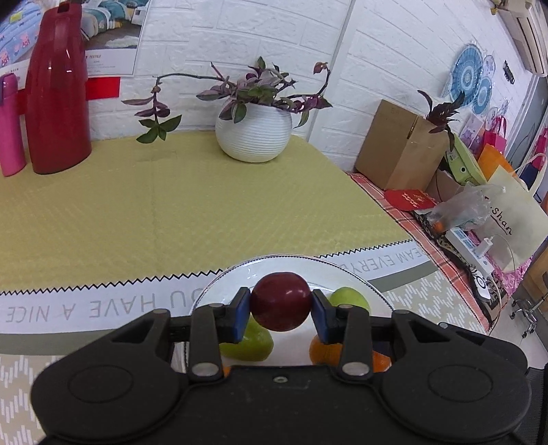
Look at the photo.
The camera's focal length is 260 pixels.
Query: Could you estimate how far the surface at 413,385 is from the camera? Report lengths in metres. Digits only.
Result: 0.047
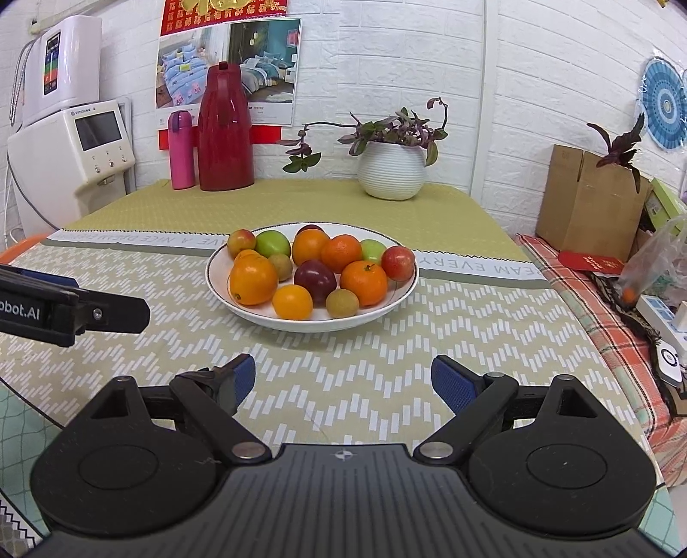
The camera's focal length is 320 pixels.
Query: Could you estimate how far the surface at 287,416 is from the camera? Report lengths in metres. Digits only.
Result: 0.187
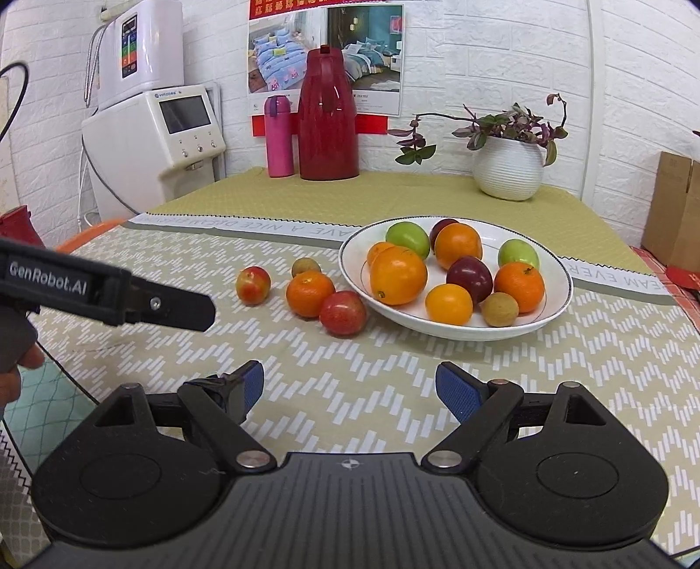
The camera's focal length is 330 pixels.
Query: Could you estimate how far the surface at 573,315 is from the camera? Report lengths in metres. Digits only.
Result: 0.238
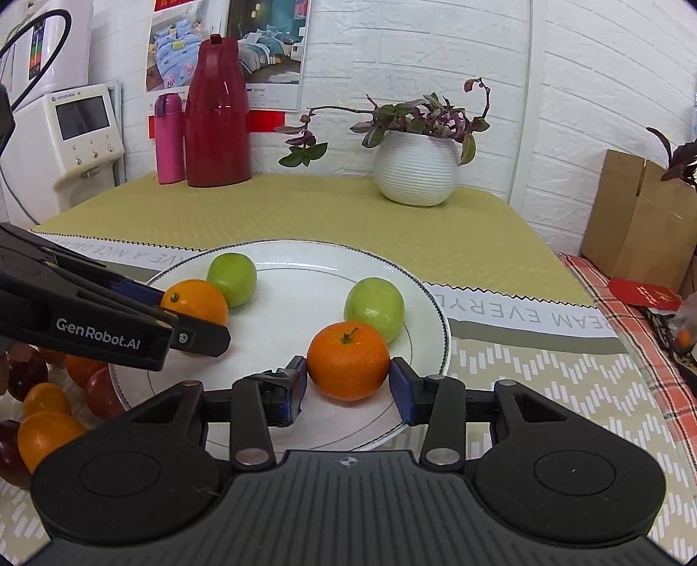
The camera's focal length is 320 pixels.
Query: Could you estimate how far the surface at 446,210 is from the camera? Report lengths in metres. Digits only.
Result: 0.487
